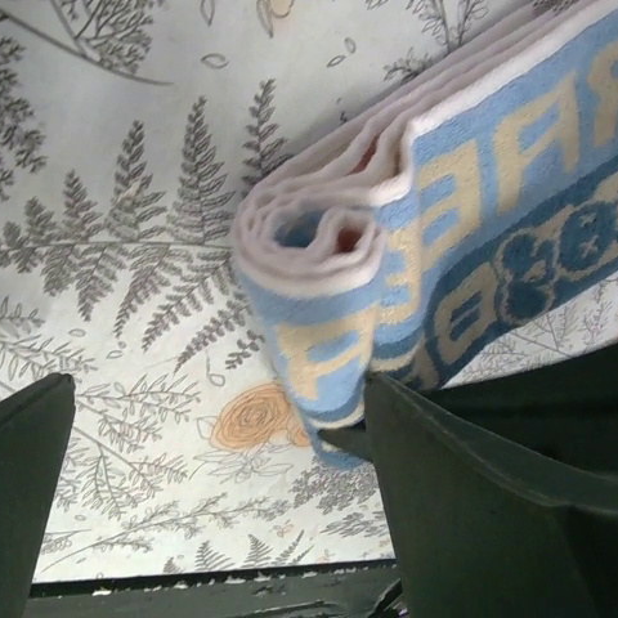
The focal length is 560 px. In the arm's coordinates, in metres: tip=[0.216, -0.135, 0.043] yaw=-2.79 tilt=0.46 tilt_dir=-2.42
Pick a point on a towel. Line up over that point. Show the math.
Towel: pixel (541, 160)
Spot straight below the gripper: (165, 298)
Error right in the image ≈ 0.132 m
Error up in the image ≈ 0.031 m
Image right, in the arm's axes = (cos(yaw), sin(yaw)) = (cos(-2.79), sin(-2.79)) = (-0.939, -0.344)
Image up, in the arm's axes = (-sin(yaw), cos(yaw)) = (0.344, -0.939)
Move = error right × image right + error up × image up = 0.132 × (-0.939, -0.344) + 0.031 × (0.344, -0.939) = (-0.113, -0.075) m
Target = tip + move = (0.216, -0.135) + (-0.113, -0.075) = (0.103, -0.210) m
Distance to move = √((-0.113)² + (-0.075)²) = 0.136 m
Lined up before the move (within 0.02 m)? 0.136 ≥ 0.02, so no
